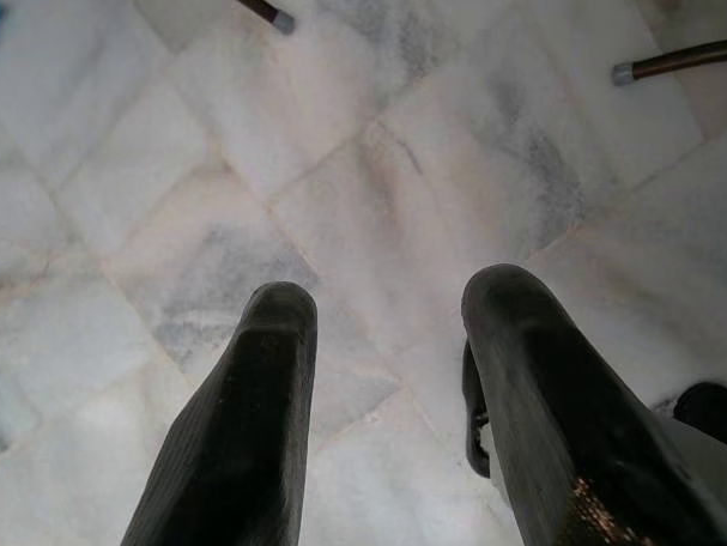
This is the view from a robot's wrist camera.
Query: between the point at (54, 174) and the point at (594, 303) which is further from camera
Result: point at (54, 174)
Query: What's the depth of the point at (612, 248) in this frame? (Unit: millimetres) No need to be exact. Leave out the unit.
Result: 643
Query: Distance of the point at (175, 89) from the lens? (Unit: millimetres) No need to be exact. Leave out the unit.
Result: 718
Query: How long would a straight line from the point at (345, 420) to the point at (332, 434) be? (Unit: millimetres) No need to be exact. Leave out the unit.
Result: 26
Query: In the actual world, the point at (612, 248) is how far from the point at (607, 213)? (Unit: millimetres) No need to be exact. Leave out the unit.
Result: 46
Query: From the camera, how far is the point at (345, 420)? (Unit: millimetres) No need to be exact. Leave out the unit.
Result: 672
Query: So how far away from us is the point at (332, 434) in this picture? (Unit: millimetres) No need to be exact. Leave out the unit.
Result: 674
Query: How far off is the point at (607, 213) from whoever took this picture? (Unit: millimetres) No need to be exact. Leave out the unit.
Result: 644
